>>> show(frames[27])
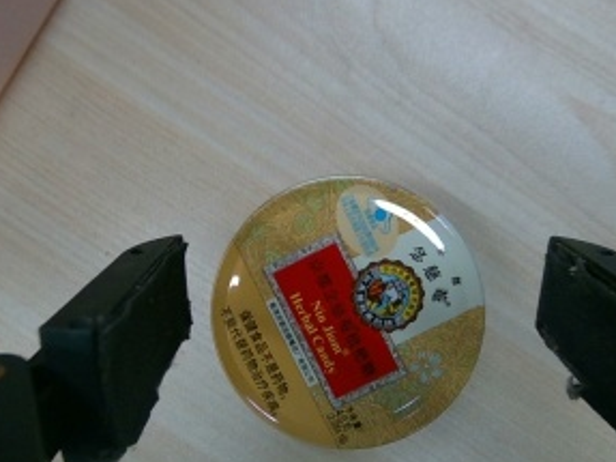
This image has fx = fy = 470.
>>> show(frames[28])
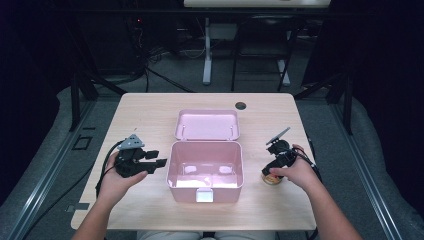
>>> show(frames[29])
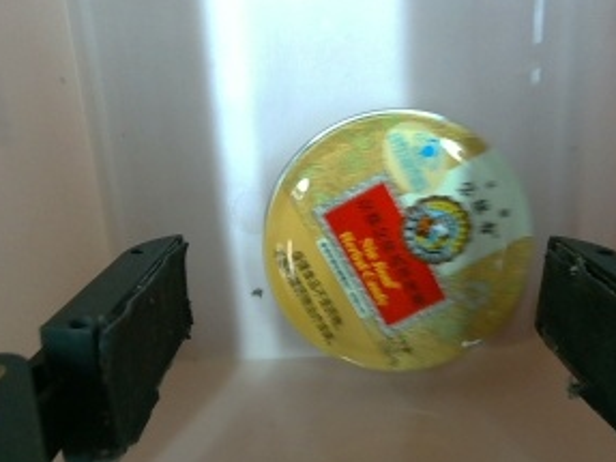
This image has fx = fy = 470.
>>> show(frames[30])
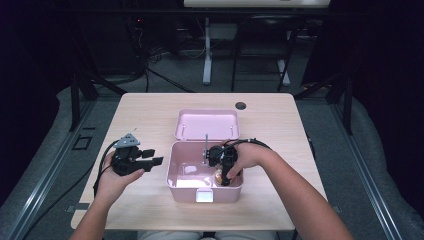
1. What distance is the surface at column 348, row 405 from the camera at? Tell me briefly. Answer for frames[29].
Roughly 5.2 inches from the viewpoint.
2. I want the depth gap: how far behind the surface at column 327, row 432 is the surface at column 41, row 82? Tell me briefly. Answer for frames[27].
Roughly 1.0 inches farther from the camera.
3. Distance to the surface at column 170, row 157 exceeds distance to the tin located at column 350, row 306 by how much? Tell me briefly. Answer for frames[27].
About 1.0 inches further away.
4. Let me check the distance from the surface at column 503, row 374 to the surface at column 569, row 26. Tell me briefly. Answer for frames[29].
Somewhere around 3.9 inches.
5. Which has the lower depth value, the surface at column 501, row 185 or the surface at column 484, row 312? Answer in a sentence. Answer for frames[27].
The surface at column 484, row 312 is closest.
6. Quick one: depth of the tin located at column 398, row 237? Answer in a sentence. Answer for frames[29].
I'd estimate 4.7 inches.
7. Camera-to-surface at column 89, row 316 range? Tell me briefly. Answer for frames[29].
Close to 2.5 inches.
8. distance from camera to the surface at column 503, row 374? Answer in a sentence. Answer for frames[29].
I'd say 5.4 inches.
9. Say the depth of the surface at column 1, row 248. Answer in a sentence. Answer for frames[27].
The surface at column 1, row 248 sits about 5.8 inches away.
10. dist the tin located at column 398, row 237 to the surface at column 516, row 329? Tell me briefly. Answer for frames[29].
About 2.3 inches apart.
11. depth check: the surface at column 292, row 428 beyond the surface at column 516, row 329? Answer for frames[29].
no
